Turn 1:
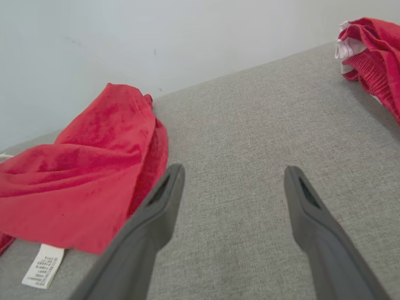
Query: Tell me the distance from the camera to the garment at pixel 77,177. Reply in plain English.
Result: Depth: 27 cm.
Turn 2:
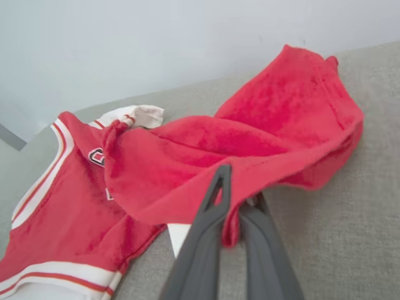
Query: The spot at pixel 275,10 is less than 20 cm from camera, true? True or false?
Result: false
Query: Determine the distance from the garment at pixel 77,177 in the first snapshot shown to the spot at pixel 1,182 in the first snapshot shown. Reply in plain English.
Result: Best guess: 8 cm.
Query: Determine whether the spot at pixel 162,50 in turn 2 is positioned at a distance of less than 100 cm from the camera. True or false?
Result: true
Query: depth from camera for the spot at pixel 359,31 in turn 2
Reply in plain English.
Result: Looks like 45 cm.
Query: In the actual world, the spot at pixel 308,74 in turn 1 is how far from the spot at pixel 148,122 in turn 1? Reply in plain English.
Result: That's roughly 19 cm.
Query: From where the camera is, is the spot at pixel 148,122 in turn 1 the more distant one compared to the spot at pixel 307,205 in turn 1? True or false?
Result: true
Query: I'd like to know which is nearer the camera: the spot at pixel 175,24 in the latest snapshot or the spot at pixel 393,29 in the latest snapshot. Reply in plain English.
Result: Going with the spot at pixel 393,29 in the latest snapshot.
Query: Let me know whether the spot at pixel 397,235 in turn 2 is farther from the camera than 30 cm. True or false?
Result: false
